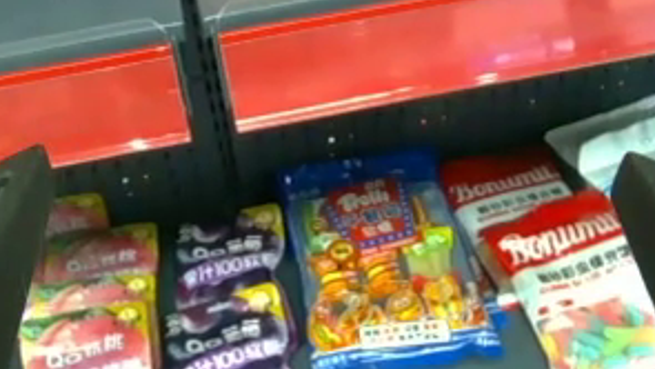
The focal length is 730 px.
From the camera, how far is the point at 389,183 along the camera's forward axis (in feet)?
2.369

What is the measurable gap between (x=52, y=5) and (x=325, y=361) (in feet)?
1.286

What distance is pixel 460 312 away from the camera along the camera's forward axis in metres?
0.629

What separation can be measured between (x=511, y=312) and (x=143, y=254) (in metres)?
0.346

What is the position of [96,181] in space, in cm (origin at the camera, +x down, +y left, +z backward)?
(-0.3, 22.6, -70.4)

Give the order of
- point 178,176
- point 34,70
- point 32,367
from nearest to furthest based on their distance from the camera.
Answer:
point 34,70
point 32,367
point 178,176

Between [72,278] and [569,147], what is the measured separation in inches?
19.90

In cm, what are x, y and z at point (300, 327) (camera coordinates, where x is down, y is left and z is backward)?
(12.8, 2.4, -64.5)

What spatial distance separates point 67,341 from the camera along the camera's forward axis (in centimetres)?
61.1

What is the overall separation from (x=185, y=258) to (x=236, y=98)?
43.2 centimetres

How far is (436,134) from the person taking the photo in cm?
76.5

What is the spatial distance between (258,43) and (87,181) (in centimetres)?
47.3

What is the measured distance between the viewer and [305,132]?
71.5cm

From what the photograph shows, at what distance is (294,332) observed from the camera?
64.0 cm

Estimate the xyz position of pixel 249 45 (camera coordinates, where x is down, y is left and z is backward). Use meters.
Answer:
(-0.054, 0.030, -0.285)

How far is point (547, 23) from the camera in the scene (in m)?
0.303

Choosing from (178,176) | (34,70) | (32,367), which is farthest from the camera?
(178,176)

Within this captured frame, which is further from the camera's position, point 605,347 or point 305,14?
point 605,347

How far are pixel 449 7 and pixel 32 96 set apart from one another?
167mm

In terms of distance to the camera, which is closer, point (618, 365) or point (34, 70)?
point (34, 70)

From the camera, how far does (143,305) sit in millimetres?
635

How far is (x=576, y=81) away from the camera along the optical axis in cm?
76.3
